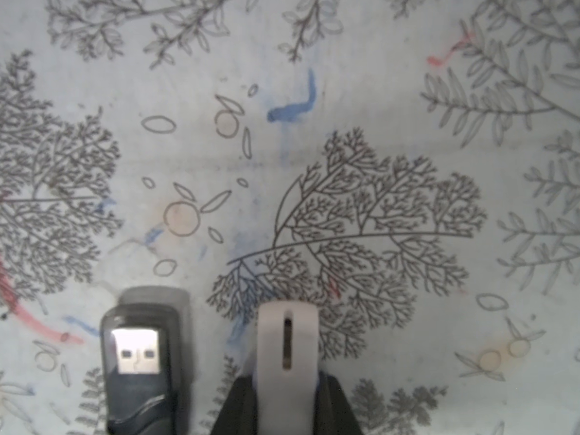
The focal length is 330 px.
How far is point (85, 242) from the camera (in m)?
0.086
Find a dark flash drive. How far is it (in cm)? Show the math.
Position in the image: (141, 328)
Endpoints: (106, 394), (180, 390)
Size in the image = √((180 - 106)² + (394 - 390)²) = 74 px
Real size ≈ 1.9 cm
Distance = focal length · real size / size in the image = 330 · 1.9 / 74 = 8.5 cm
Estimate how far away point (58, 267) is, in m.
0.088
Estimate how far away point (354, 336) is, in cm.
9.3
